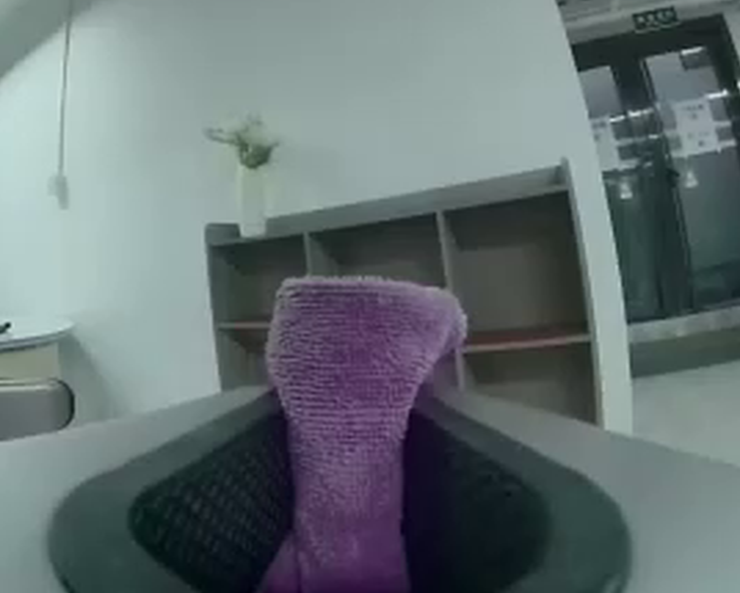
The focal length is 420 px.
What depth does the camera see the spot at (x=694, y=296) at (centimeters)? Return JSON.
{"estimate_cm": 298.1}

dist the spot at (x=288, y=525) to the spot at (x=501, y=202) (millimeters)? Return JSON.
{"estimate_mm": 748}

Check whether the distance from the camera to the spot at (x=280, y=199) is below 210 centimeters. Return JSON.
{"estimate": true}

